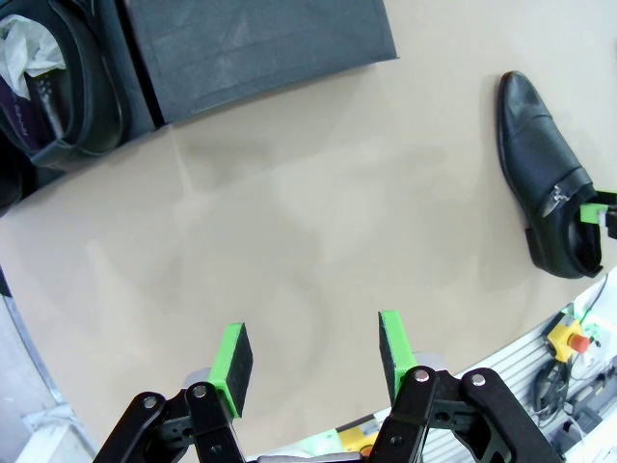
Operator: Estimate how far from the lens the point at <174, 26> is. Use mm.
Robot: Around 230 mm
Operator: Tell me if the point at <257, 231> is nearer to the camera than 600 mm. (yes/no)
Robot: Yes
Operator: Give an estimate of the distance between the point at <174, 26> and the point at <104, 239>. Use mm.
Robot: Around 218 mm
